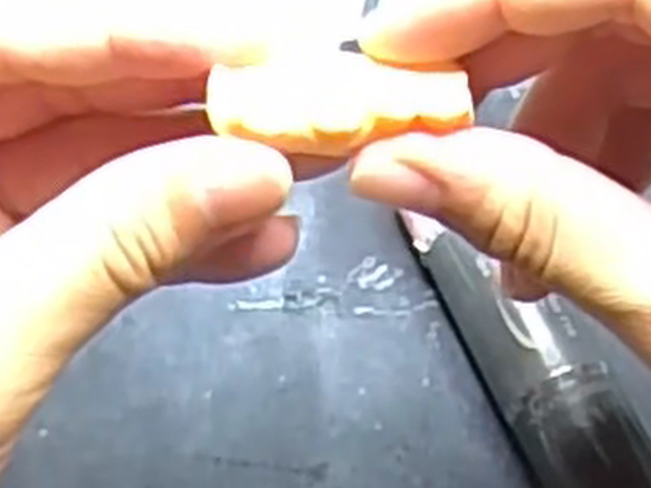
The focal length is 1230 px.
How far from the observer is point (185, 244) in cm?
19.4

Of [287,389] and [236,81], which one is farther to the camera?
[287,389]

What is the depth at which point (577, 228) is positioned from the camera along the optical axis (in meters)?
0.186

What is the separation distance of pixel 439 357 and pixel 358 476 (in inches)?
1.48

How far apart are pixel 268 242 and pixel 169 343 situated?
115mm

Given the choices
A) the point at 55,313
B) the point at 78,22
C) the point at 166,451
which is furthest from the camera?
the point at 78,22

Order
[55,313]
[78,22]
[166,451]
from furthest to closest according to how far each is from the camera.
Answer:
1. [78,22]
2. [166,451]
3. [55,313]

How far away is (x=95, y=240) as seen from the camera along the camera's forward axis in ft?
0.615

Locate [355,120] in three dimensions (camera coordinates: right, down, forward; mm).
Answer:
(5, -19, 189)

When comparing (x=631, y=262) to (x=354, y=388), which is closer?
(x=631, y=262)

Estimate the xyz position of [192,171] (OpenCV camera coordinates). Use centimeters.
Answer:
(-2.0, -1.1, 19.0)

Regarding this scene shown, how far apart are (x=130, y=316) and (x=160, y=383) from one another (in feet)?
0.070

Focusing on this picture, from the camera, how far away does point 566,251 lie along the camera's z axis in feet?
0.615

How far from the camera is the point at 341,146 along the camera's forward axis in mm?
192

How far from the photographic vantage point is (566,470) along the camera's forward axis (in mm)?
272

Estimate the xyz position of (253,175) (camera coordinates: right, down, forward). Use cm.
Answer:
(-1.1, -1.0, 18.9)

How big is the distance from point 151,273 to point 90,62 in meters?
0.034

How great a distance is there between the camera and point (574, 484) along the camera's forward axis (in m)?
0.271

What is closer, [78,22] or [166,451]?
[166,451]

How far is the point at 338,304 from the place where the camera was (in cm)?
31.7

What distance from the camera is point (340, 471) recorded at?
29.3 centimetres

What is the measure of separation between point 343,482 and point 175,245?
0.117 m

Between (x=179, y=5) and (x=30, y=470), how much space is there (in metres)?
0.162
